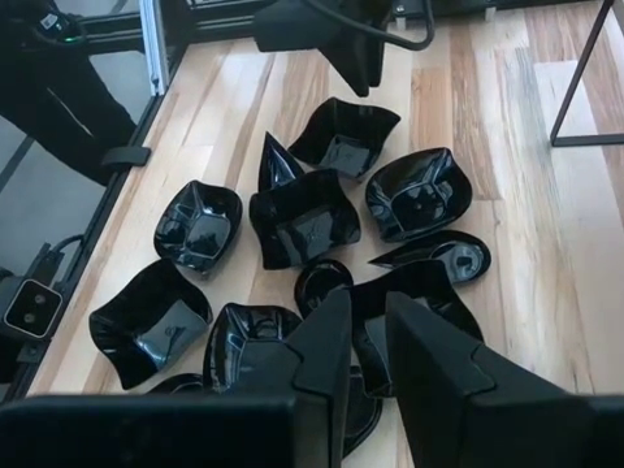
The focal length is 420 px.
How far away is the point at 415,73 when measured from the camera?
48.6 centimetres

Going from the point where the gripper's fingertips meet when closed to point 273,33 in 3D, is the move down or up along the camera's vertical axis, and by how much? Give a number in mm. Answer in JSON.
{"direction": "up", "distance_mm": 166}

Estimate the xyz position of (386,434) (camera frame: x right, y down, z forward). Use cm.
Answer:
(5.3, 14.2, 29.3)

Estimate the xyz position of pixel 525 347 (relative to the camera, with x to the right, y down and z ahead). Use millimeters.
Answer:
(158, 84, 302)

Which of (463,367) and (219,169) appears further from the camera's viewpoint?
(219,169)

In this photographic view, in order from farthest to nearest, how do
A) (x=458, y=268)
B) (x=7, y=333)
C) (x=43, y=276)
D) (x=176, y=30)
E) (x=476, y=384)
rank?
(x=176, y=30)
(x=43, y=276)
(x=7, y=333)
(x=458, y=268)
(x=476, y=384)

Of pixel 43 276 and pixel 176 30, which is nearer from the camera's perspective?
pixel 43 276

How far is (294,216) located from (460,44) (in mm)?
304

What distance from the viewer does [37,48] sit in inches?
26.37

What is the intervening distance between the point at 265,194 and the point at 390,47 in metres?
0.277

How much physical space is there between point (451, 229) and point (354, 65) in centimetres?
16.6

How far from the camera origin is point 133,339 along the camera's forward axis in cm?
35.4

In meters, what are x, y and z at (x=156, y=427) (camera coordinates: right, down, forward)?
(-0.013, 0.016, 0.035)

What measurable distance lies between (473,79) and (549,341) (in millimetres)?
298

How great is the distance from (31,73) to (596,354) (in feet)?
2.741

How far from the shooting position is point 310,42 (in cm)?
31.2

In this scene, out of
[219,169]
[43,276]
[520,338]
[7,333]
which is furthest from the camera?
[219,169]

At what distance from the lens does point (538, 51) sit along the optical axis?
46.1cm

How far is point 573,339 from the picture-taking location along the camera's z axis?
0.297 metres

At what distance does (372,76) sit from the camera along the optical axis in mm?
379

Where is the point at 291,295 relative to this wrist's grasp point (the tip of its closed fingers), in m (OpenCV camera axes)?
(-0.032, 0.035, 0.261)

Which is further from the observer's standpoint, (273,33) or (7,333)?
(7,333)

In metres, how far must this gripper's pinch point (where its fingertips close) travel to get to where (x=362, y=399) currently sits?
0.212

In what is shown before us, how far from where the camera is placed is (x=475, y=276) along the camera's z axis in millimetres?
334

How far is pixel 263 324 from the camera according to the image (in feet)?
1.111

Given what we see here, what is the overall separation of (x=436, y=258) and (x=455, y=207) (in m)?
0.050

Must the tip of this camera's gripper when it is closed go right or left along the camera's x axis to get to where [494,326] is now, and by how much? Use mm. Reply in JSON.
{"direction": "right", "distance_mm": 126}
